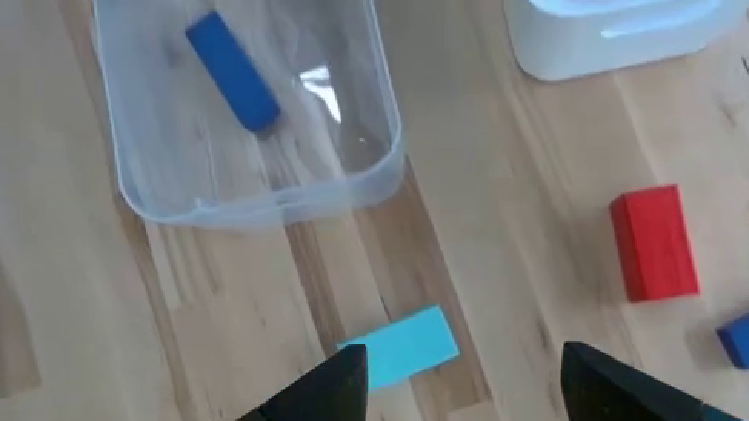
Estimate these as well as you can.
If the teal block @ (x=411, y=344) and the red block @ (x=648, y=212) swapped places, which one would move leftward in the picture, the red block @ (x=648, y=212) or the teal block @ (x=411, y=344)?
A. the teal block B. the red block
B. the red block

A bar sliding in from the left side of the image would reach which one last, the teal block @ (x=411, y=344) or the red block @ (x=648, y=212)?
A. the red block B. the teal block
A. the red block

